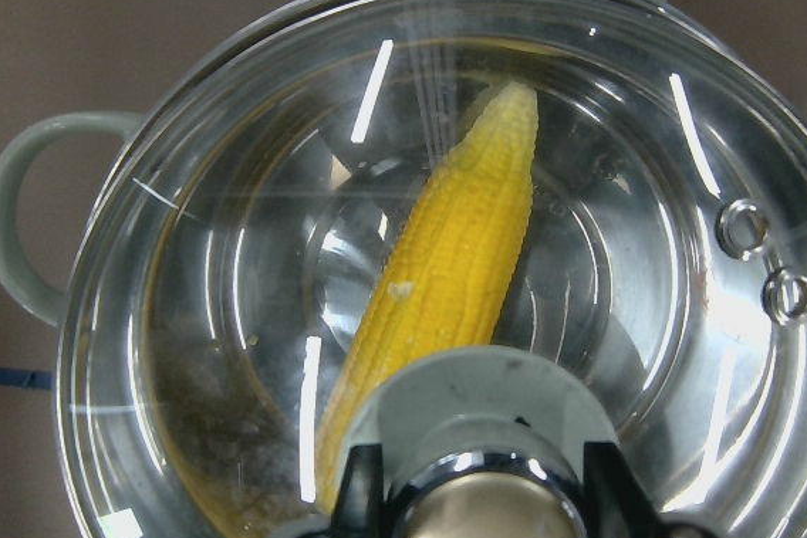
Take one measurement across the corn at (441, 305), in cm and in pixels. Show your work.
Physical span: about 4.6 cm
Edge pixels: (381, 278), (492, 328)
Span in the image = sqrt((492 - 381)^2 + (328 - 278)^2) = 122 px
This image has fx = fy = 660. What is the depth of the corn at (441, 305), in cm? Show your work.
Depth = focal length * physical span / span in the image = 660 * 4.6 / 122 = 24.9 cm
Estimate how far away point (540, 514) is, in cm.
13.2
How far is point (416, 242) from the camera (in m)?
0.239
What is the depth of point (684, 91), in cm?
18.5
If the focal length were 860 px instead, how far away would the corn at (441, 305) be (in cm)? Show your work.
Depth = focal length * physical span / span in the image = 860 * 4.6 / 122 = 32.4 cm
